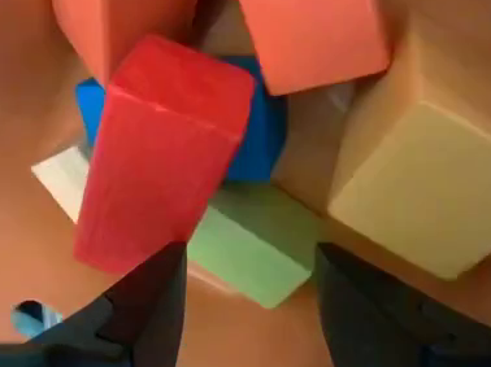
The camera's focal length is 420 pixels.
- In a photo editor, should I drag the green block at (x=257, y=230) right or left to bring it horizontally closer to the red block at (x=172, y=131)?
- left
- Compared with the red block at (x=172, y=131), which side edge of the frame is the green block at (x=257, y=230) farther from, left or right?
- left
